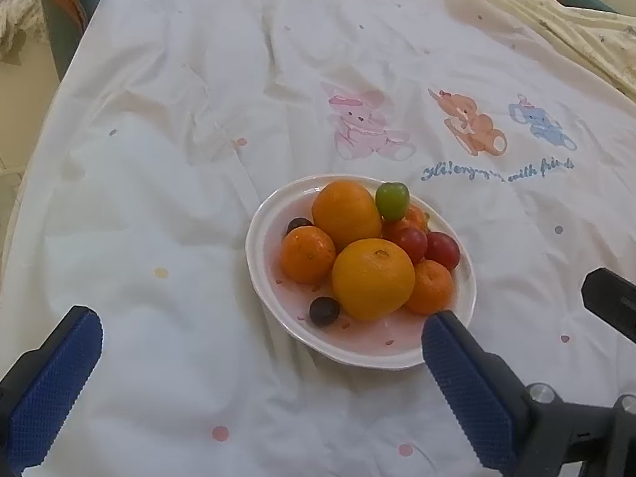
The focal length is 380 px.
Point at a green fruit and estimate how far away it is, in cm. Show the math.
Location: (393, 195)
Opposite edges: (392, 182), (392, 221)
Span in the image = 221 - 182 = 39 px
True span: about 3.2 cm
Distance = focal length * true span / span in the image = 380 * 3.2 / 39 = 31.2 cm
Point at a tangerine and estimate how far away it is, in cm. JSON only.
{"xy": [373, 276], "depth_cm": 25.0}
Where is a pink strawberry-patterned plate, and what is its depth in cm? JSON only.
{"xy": [387, 342], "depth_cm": 26.2}
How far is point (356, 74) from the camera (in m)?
0.520
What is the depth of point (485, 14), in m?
0.731
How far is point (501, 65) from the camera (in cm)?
61.0
